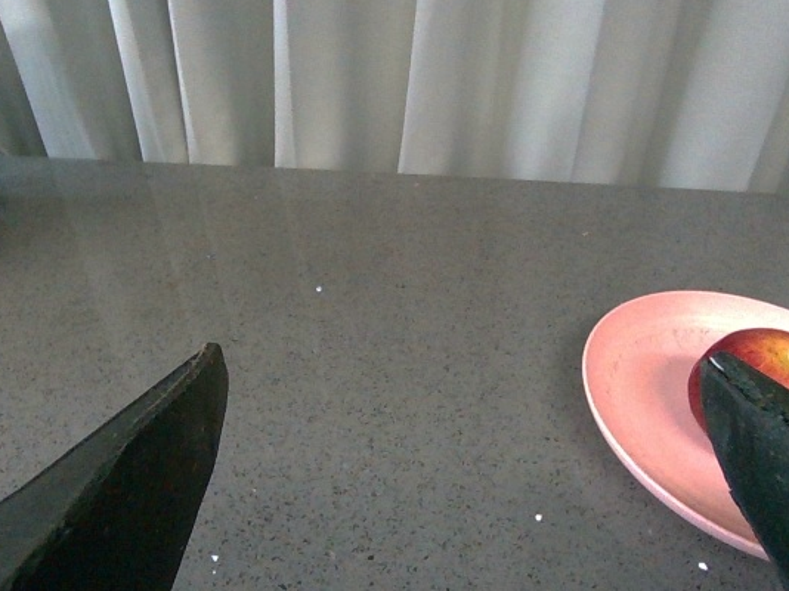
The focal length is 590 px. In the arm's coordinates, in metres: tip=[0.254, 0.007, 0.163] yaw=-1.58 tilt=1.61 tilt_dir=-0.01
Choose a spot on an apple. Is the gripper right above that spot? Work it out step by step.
Apple: at (783, 355)
Where the gripper would land: below the picture
Offset right in the picture ≈ 0.218 m
Offset up in the picture ≈ 0.193 m
Picture right, in the arm's axes = (cos(yaw), sin(yaw)) = (cos(-1.58), sin(-1.58)) = (-0.009, -1.000)
Picture up, in the arm's axes = (-sin(yaw), cos(yaw)) = (1.000, -0.009)
Move = offset right × picture right + offset up × picture up = 0.218 × (-0.009, -1.000) + 0.193 × (1.000, -0.009) = (0.191, -0.220) m
Goal = tip + move = (0.254, 0.007) + (0.191, -0.220) = (0.445, -0.213) m
Distance to move = √(0.191² + (-0.220)²) = 0.291 m
Lined up (within 0.02 m)? 0.291 ≥ 0.02, so no
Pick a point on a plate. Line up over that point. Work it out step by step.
Plate: at (643, 347)
Where the gripper would land: below the picture
Offset right in the picture ≈ 0.182 m
Offset up in the picture ≈ 0.284 m
Picture right, in the arm's axes = (cos(yaw), sin(yaw)) = (cos(-1.58), sin(-1.58)) = (-0.009, -1.000)
Picture up, in the arm's axes = (-sin(yaw), cos(yaw)) = (1.000, -0.009)
Move = offset right × picture right + offset up × picture up = 0.182 × (-0.009, -1.000) + 0.284 × (1.000, -0.009) = (0.282, -0.185) m
Goal = tip + move = (0.254, 0.007) + (0.282, -0.185) = (0.536, -0.178) m
Distance to move = √(0.282² + (-0.185)²) = 0.337 m
Lined up to begin with (within 0.02 m)? 0.337 ≥ 0.02, so no
